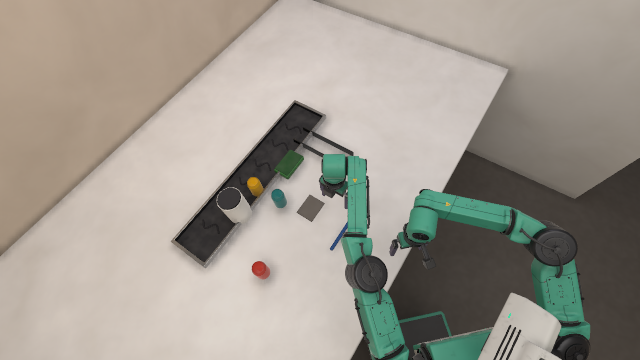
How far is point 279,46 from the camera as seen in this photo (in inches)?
71.39

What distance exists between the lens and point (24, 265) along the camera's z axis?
1305 mm

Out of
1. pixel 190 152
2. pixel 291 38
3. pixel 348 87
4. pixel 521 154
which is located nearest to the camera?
pixel 190 152

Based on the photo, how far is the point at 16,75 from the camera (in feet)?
3.605

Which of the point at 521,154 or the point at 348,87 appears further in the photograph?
the point at 521,154

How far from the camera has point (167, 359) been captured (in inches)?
43.51

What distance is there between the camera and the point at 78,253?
1312 millimetres

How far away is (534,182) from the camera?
2105 mm

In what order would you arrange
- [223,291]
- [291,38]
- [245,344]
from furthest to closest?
[291,38] → [223,291] → [245,344]

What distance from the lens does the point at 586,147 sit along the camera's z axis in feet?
5.598

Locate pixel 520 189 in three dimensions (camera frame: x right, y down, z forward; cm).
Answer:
(133.3, 6.3, 208.9)

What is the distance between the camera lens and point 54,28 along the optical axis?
112.6 centimetres

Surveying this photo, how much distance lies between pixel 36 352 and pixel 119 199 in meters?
0.619

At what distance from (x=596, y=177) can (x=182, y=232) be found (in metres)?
2.240

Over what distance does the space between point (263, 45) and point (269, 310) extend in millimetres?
1436

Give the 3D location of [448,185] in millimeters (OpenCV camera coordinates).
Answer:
(875, 37, 2139)

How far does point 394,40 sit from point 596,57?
913 mm

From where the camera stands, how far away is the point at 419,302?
1.814 metres

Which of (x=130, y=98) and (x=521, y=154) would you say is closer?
(x=130, y=98)

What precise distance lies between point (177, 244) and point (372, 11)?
160.7cm

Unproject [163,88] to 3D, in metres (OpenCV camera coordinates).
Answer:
(-0.806, -0.471, 1.619)

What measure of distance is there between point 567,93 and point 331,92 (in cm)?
115.8

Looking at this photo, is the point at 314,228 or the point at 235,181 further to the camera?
the point at 235,181
